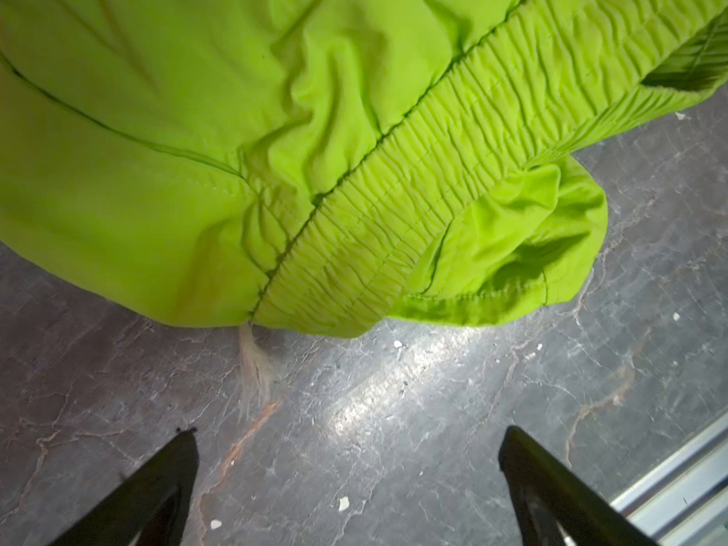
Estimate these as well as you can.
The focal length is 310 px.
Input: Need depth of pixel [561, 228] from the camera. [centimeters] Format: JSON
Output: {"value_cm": 17.9}
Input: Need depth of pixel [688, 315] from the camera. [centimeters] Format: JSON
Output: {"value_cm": 22.4}
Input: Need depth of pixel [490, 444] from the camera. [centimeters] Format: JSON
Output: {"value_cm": 20.9}
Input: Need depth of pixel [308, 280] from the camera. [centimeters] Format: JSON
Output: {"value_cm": 12.5}
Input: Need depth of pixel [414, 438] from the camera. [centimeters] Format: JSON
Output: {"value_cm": 20.2}
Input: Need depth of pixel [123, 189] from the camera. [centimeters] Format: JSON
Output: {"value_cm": 11.4}
